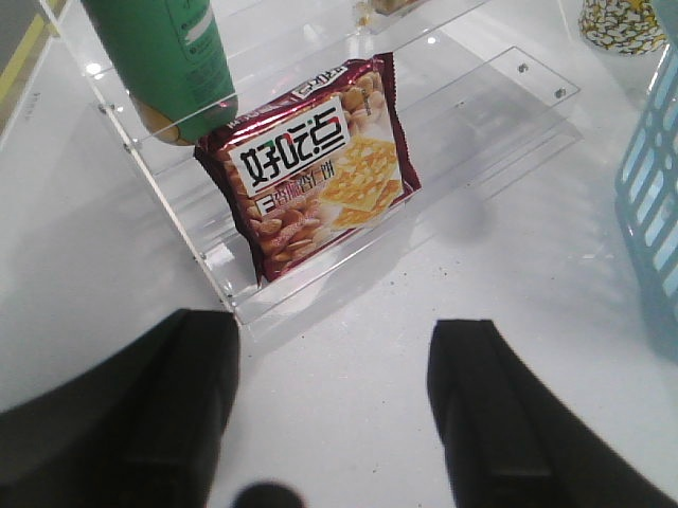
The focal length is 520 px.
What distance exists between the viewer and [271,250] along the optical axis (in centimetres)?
35.8

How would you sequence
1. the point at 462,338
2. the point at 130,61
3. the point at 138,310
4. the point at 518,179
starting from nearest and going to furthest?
the point at 462,338, the point at 130,61, the point at 138,310, the point at 518,179

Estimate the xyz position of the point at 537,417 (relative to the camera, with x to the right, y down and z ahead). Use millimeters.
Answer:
(31, 29, 82)

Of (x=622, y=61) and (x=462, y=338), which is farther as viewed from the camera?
(x=622, y=61)

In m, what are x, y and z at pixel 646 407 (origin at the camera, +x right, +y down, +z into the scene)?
(0.194, 0.112, 0.330)

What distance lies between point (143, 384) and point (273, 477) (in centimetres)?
26.8

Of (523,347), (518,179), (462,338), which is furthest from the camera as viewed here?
(518,179)

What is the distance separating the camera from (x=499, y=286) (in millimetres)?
385

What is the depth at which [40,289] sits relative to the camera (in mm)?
408

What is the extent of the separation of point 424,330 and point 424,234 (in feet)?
0.27

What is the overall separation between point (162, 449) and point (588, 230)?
39.8 centimetres

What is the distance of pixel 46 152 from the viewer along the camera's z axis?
49.2 centimetres

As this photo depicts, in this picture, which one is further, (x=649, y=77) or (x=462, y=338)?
(x=649, y=77)

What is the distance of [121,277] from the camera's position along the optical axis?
1.345ft

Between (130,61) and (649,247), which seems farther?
(649,247)

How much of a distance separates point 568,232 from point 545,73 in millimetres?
187

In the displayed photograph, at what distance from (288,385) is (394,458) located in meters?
0.08

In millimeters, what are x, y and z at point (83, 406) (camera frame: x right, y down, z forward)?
(-37, 25, 76)

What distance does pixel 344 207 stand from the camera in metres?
0.38

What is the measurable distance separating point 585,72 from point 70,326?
19.95 inches

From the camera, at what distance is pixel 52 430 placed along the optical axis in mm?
69

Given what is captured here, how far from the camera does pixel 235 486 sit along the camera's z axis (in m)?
0.32

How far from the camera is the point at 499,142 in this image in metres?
0.47
